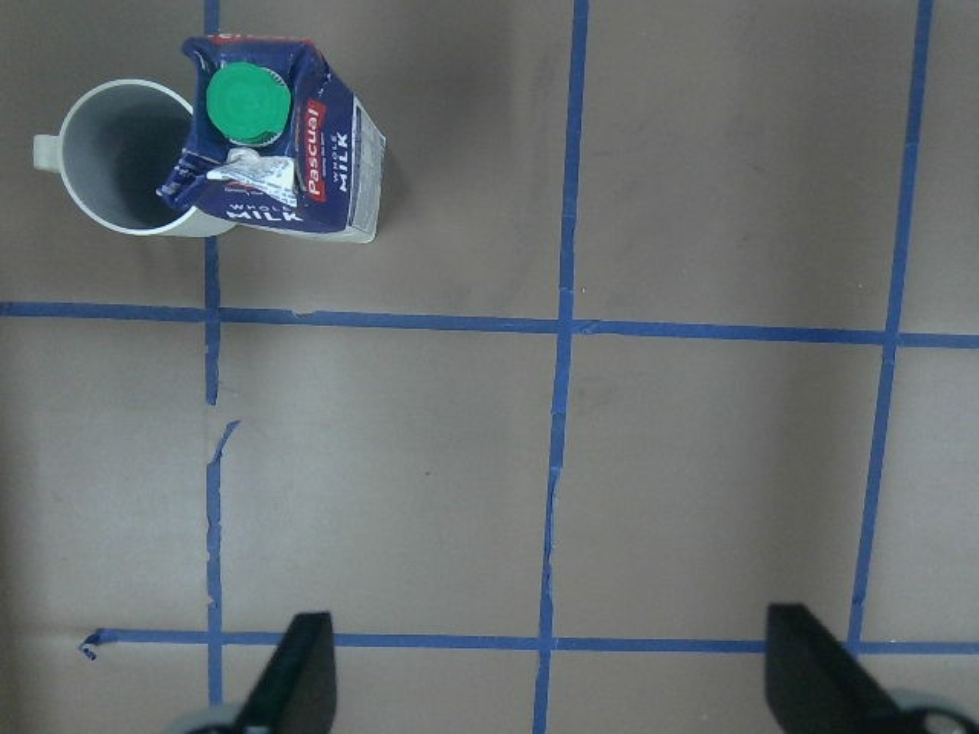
With respect to the camera, is the green cap at [250, 100] moved farther or closer when it's brought to the cup at [113, 152]?
farther
Does the green cap at [250, 100] stay within the width that fits between gripper fingers opened to 0.02 m?
no
Where the cup at [113, 152] is the reference, is the red label at [314, 115] right or left of it in the photo?
right
Would the green cap at [250, 100] have to shift to the right or to the left to be centred horizontally in the shot?
right
